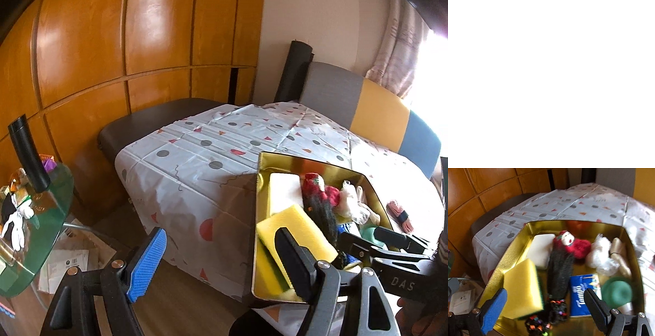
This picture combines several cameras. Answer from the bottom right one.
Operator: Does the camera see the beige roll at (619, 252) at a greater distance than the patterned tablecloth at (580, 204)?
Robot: no
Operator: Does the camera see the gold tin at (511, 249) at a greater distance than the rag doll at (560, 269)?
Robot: yes
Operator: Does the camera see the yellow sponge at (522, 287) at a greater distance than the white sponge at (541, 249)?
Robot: no
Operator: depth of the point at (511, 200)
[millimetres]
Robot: It's roughly 729 millimetres from the lens.
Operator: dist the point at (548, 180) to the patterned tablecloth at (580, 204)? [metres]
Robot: Estimated: 0.831 metres.
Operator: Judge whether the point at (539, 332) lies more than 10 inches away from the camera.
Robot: no
